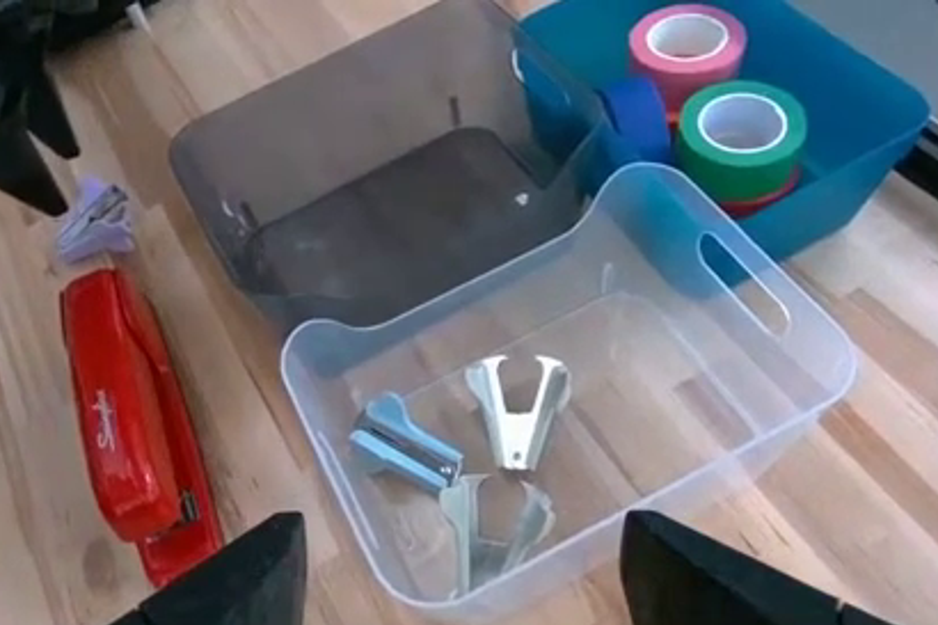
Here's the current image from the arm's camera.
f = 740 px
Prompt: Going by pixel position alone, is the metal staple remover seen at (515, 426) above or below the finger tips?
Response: The metal staple remover seen at (515, 426) appears above the finger tips in the 2D image.

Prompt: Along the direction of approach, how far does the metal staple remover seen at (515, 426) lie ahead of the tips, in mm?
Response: About 227 mm, forward only.

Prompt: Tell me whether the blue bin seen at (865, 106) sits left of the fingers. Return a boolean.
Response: False

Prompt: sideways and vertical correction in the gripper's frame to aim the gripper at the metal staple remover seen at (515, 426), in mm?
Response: Go 41 mm right and 73 mm down.

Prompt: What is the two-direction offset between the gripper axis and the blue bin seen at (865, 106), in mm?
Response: Move the gripper 216 mm right and 70 mm up.

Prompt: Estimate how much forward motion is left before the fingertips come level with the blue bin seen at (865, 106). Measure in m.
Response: 0.295 m more.

